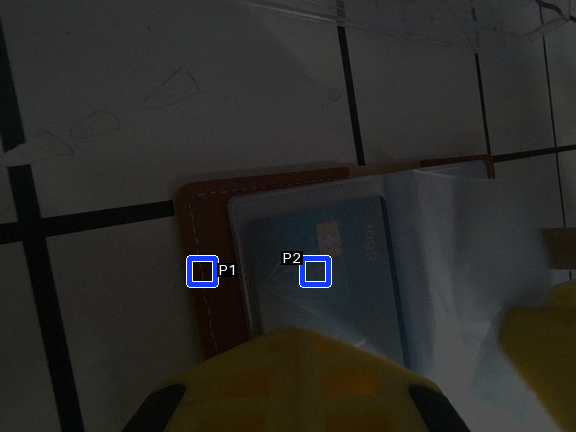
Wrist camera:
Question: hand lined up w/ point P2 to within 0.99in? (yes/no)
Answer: yes

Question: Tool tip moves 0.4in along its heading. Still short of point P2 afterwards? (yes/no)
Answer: yes

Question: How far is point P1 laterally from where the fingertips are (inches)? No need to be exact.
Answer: left by 1in

